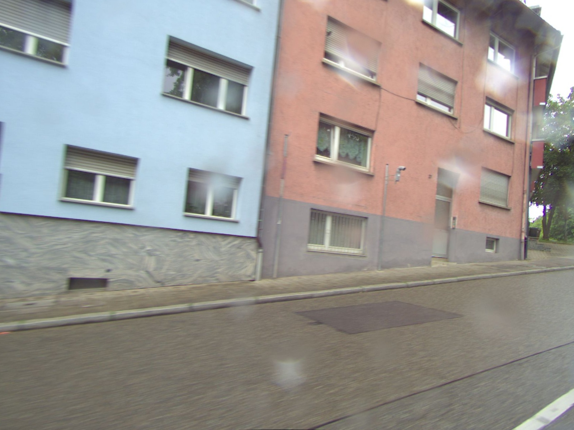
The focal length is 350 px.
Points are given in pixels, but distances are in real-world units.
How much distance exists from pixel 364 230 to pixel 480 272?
3.70m

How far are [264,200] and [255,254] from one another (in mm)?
1349

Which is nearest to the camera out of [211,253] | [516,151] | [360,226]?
[211,253]

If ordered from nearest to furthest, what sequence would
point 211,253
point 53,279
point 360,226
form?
point 53,279 → point 211,253 → point 360,226

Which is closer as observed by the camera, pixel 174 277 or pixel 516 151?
pixel 174 277

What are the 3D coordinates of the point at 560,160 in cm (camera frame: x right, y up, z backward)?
(2171, 416, -2813)

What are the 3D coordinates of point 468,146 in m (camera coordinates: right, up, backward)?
(7.04, 2.55, -13.74)

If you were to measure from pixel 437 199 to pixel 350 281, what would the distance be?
6828mm

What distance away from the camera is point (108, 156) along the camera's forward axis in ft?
24.2

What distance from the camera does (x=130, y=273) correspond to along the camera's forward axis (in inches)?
291

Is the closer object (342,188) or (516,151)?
(342,188)

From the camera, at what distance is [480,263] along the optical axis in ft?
41.3

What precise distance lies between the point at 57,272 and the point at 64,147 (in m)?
2.36

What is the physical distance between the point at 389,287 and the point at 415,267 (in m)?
3.16

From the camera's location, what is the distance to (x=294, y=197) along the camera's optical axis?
31.5ft

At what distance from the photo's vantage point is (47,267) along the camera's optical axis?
22.0 ft

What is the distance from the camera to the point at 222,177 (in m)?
8.65

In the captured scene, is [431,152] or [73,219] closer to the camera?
[73,219]

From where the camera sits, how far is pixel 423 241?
40.3 feet

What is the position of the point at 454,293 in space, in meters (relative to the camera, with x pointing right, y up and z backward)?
(3.66, -1.65, -7.73)

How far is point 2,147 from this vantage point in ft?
20.6

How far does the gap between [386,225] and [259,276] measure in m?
4.80

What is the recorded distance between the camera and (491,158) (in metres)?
14.5
